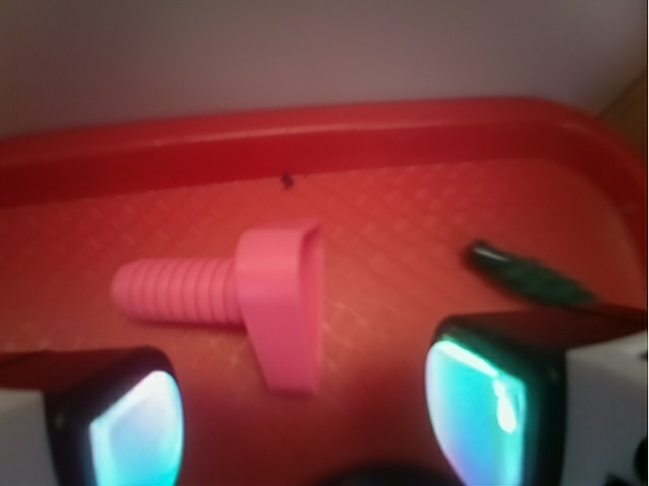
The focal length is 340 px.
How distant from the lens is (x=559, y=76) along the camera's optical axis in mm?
121

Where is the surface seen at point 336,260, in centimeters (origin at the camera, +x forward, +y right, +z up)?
(11.2, 0.9, -0.4)

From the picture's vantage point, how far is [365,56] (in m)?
0.11

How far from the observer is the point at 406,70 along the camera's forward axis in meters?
0.11

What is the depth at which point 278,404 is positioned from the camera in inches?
3.76

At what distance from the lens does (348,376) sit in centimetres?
10.0

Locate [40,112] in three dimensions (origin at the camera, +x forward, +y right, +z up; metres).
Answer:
(0.102, -0.088, 0.045)

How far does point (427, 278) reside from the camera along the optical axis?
113 millimetres

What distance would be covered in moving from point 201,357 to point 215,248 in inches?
1.39

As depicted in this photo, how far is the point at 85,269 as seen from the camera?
106 millimetres

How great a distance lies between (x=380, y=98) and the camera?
0.12m

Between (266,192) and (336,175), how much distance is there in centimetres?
2.7

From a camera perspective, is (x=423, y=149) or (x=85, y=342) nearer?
(x=85, y=342)

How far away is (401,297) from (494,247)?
3.5 centimetres

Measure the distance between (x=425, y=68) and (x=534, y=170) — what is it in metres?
0.06

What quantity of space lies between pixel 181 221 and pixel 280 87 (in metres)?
0.06

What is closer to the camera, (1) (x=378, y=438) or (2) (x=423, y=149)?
(1) (x=378, y=438)

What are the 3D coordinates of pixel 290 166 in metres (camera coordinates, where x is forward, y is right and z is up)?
(0.122, -0.006, 0.030)

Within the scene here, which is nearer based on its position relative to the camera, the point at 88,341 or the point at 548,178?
the point at 88,341

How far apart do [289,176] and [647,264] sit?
5.82 inches

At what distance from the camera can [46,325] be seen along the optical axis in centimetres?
9.8
